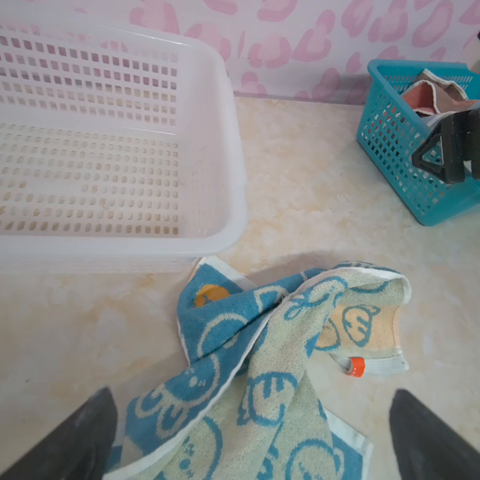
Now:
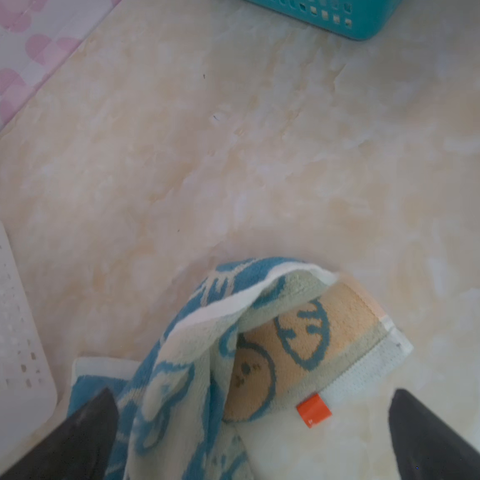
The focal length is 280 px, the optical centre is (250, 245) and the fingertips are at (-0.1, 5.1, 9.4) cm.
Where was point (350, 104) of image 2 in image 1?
[409, 244]
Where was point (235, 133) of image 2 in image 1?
[348, 212]
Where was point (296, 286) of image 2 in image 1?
[389, 292]
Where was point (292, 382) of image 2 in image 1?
[349, 345]
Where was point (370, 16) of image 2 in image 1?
[433, 217]
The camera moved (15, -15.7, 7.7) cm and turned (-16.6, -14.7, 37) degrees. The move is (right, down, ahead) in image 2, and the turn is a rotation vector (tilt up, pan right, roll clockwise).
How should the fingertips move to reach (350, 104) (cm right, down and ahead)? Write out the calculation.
Same point in image 1: (409, 244)
Lens distortion: small
Without the rotation = (409, 244) rotated by (16.6, 14.7, -37) degrees = (468, -2)
Parallax in x = 468 - 350 = 118 px
Pixels from centre = 468 - 250 = 218 px
Depth = (focal length · move right - pixels from centre · move ahead) / parallax = (280 · 15 - 218 · 7.7) / 118 = (4200 - 1678.6) / 118 = 2521.4 / 118 = 21.4 cm
Right of the camera ≈ 7.7 cm
Down from the camera ≈ -10.1 cm
Offset = (right, down, depth) - fingertips = (7.7, -10.1, 21.4) - (-0.1, 5.1, 9.4) = (7.8, -15.2, 12.0) cm
If I closed now, would that point be between the fingertips? no
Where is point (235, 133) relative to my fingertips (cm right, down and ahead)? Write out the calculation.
Same point in image 1: (348, 212)
Lens distortion: small
Without the rotation = (348, 212) rotated by (16.6, 14.7, -37) degrees = (370, 25)
Parallax in x = 370 - 235 = 135 px
Pixels from centre = 370 - 250 = 120 px
Depth = (focal length · move right - pixels from centre · move ahead) / parallax = (280 · 15 - 120 · 7.7) / 135 = (4200 - 924) / 135 = 3276 / 135 = 24.3 cm
Right of the camera ≈ -1.3 cm
Down from the camera ≈ -9.1 cm
Offset = (right, down, depth) - fingertips = (-1.3, -9.1, 24.3) - (-0.1, 5.1, 9.4) = (-1.2, -14.2, 14.9) cm
If I closed now, would that point be between the fingertips? no
